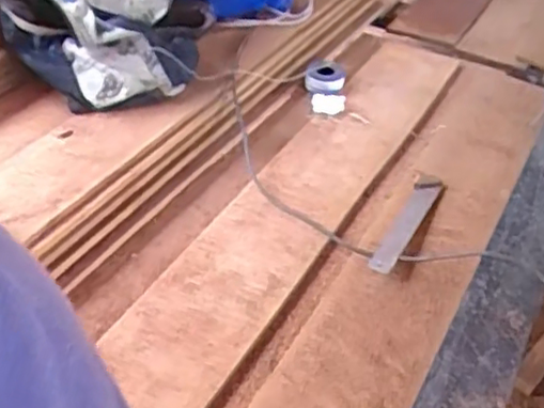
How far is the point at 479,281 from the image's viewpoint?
40.78 inches

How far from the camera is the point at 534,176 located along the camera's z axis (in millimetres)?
1283

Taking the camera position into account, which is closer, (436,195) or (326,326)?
(326,326)

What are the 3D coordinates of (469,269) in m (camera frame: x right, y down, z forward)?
(0.316, 0.105, 1.116)

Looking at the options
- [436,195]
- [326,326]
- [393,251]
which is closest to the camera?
[326,326]

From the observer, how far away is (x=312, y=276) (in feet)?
3.764

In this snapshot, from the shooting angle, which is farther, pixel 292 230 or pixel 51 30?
pixel 51 30

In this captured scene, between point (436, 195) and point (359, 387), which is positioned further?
point (436, 195)

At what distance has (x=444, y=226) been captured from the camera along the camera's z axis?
1.256 m

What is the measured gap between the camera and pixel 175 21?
4.978 feet

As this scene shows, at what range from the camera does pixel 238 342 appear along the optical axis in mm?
1001

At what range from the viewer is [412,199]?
1325 mm

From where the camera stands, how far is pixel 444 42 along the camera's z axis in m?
2.257

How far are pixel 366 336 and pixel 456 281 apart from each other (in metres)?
0.197

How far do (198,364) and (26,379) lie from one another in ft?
2.684

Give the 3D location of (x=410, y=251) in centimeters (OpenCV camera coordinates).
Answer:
(23.3, 8.0, 117.7)

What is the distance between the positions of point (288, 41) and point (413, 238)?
89.1cm

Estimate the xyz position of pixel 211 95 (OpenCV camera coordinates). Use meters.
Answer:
(-0.123, -0.221, 1.474)

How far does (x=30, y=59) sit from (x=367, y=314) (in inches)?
33.62

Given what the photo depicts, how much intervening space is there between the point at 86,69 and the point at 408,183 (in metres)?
0.659

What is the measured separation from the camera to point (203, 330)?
1013 mm

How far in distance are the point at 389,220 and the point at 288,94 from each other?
0.505 m

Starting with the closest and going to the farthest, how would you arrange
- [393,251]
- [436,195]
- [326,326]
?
[326,326], [393,251], [436,195]
